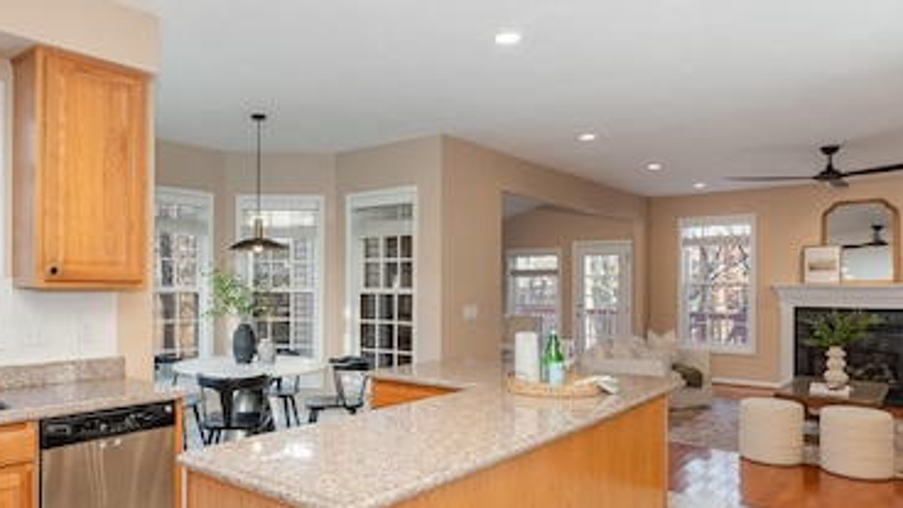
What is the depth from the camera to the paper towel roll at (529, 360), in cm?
287.5
